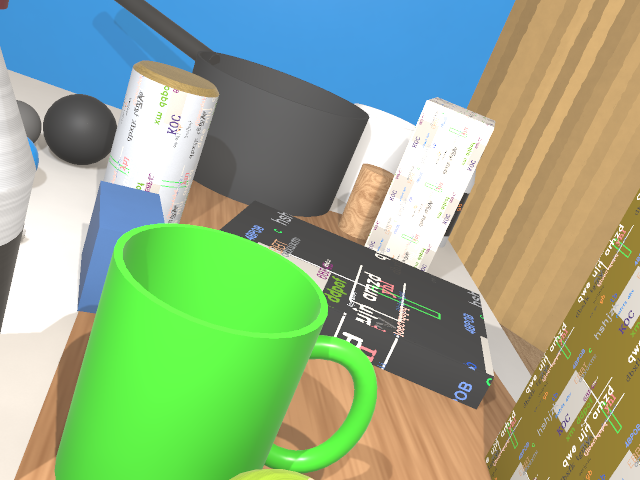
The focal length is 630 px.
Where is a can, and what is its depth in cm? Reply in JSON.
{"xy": [162, 133], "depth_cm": 45.8}
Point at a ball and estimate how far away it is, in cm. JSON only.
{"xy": [79, 129], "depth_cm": 53.9}
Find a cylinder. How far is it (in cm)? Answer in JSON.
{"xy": [365, 201], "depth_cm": 65.9}
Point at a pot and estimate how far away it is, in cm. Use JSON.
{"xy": [266, 128], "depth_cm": 61.3}
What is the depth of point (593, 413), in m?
0.292
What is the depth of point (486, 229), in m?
3.094
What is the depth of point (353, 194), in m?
0.668
